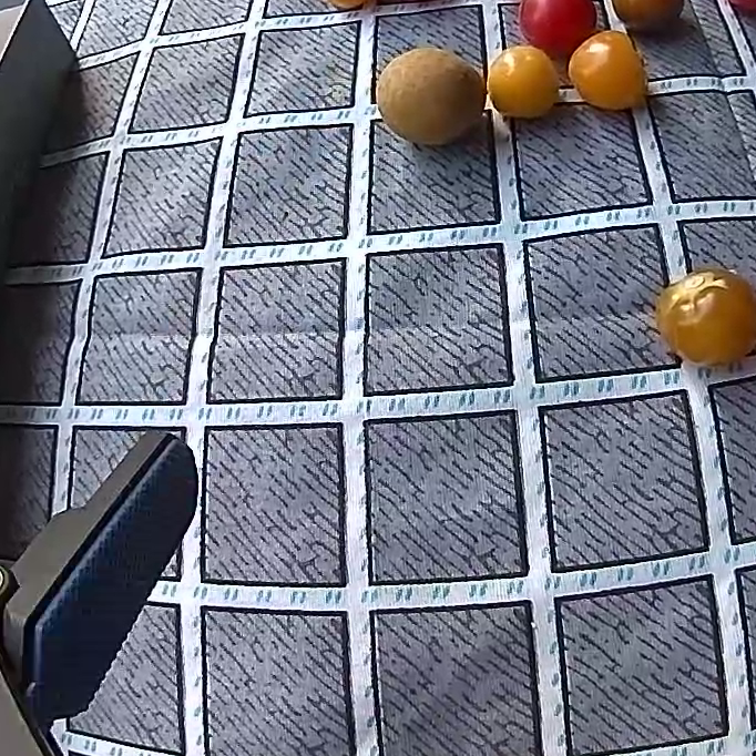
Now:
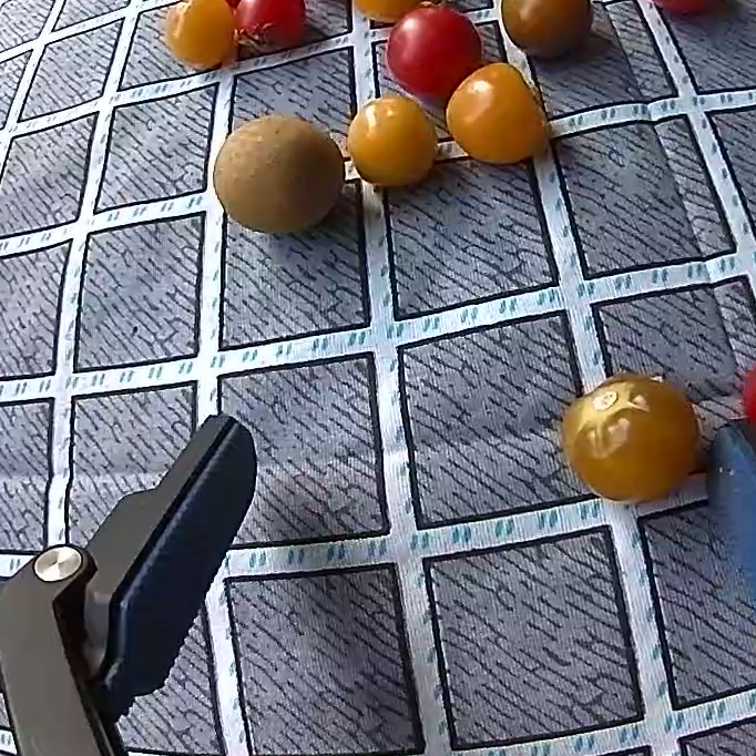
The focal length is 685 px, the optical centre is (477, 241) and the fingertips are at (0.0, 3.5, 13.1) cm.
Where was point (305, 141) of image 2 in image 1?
[460, 71]
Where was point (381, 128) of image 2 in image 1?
[519, 69]
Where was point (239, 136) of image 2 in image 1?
[409, 59]
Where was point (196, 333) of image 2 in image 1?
[345, 219]
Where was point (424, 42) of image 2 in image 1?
[552, 8]
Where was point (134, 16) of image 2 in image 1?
out of view
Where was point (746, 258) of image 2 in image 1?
out of view
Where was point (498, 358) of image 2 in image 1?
[605, 254]
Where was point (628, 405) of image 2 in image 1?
[713, 283]
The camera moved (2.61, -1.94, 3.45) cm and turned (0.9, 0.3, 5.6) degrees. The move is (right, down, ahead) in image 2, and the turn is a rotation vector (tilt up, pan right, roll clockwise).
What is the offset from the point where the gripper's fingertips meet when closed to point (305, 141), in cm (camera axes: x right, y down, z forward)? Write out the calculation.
Match in image 1: (460, 71)
Lens distortion: small
With the camera's turn undone = (460, 71) rotated by (-0.9, -0.3, -5.6) degrees = (441, 85)
Parallax in x = 441 - 305 = 136 px
Pixels from centre = 441 - 477 = -36 px
Depth = (focal length × move right - pixels from centre × move ahead) / parallax = (685 × 2.61 - (-36) × 3.45) / 136 = (1787.85 - (-124.2)) / 136 = 1912.05 / 136 = 14.1 cm
Right of the camera = (x - centre x) × depth / focal length = (305 - 477) × 14.1 / 685 = -3.5 cm
Down from the camera = (y - centre y) × depth / focal length = (141 - 241) × 14.1 / 685 = -2.1 cm
From the fingertips = (right, down, depth) - fingertips = (-3.5, -2.1, 14.1) - (0.0, 3.5, 13.1) = (-3.5, -5.6, 1.0) cm
Would closing now pinch that exact spot? no
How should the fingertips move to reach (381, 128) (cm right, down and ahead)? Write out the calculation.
Match in image 1: (519, 69)
Lens distortion: small
With the camera's turn undone = (519, 69) rotated by (-0.9, -0.3, -5.6) degrees = (499, 77)
Parallax in x = 499 - 381 = 118 px
Pixels from centre = 499 - 477 = 22 px
Depth = (focal length × move right - pixels from centre × move ahead) / parallax = (685 × 2.61 - 22 × 3.45) / 118 = (1787.85 - 75.9) / 118 = 1711.95 / 118 = 14.5 cm
Right of the camera = (x - centre x) × depth / focal length = (381 - 477) × 14.5 / 685 = -2.0 cm
Down from the camera = (y - centre y) × depth / focal length = (128 - 241) × 14.5 / 685 = -2.4 cm
From the fingertips = (right, down, depth) - fingertips = (-2.0, -2.4, 14.5) - (0.0, 3.5, 13.1) = (-2.0, -5.9, 1.4) cm
Would closing now pinch that exact spot? no
